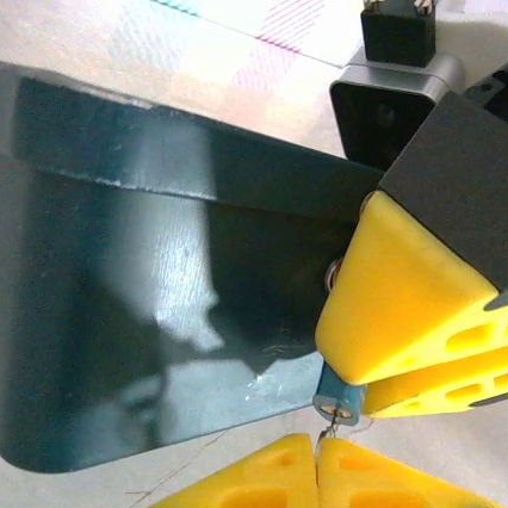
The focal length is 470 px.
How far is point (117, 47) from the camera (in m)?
0.397
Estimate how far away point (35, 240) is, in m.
0.076
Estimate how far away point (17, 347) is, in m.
0.083
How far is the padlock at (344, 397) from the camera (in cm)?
10.8
